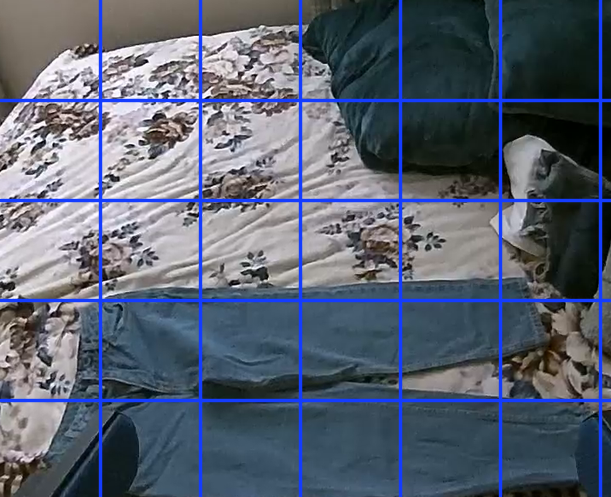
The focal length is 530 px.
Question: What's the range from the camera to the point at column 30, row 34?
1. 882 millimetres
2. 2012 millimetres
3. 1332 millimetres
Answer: 2.

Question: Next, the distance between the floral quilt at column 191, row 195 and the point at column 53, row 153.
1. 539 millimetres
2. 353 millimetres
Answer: 1.

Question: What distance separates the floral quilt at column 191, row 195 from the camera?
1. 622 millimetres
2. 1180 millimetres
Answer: 2.

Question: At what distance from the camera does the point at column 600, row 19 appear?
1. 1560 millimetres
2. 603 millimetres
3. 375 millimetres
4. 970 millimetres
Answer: 4.

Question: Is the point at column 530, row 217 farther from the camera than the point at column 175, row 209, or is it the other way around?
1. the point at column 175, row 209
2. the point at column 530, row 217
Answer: 1.

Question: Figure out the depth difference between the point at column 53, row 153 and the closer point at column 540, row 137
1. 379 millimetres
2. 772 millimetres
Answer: 1.

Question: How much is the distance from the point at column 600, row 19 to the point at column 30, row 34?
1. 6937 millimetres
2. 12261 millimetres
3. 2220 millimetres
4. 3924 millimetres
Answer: 3.

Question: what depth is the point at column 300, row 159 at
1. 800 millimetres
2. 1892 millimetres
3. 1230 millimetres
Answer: 3.

